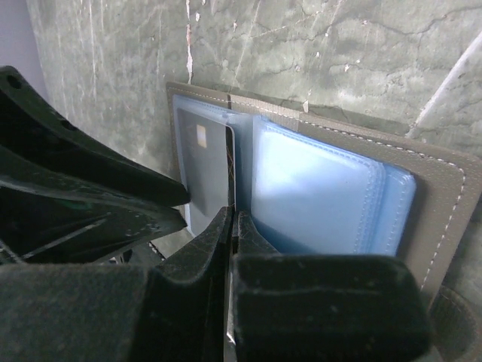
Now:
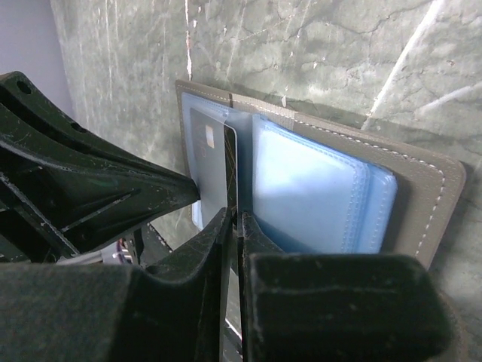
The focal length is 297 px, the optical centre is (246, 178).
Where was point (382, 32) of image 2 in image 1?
[436, 34]
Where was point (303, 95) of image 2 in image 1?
[330, 101]
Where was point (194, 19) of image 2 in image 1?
[197, 13]
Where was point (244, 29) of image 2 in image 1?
[259, 25]
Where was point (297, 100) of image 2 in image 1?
[322, 106]
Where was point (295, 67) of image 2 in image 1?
[322, 69]
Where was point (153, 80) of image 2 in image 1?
[145, 77]
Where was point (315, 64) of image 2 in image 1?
[346, 67]
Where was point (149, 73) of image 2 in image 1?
[141, 70]
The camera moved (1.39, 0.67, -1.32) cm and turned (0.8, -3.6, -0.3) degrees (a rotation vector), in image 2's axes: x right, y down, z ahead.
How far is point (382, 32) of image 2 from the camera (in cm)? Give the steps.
Match in image 1: (436, 34)
Lens distortion: small
Corrected for the turn = (436, 34) rotated by (-0.8, 3.6, 0.3) degrees = (463, 34)
Disparity in x = 463 - 382 = 81 px
Pixels from centre = 463 - 246 = 217 px
Depth = (focal length * move right - pixels from centre * move ahead) / disparity = (297 * 1.39 - 217 * (-1.32)) / 81 = (412.83 - (-286.44)) / 81 = 699.27 / 81 = 8.6 cm
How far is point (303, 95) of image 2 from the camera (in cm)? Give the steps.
Match in image 1: (330, 101)
Lens distortion: small
Corrected for the turn = (330, 101) rotated by (-0.8, 3.6, 0.3) degrees = (351, 104)
Disparity in x = 351 - 303 = 48 px
Pixels from centre = 351 - 246 = 105 px
Depth = (focal length * move right - pixels from centre * move ahead) / disparity = (297 * 1.39 - 105 * (-1.32)) / 48 = (412.83 - (-138.6)) / 48 = 551.43 / 48 = 11.5 cm
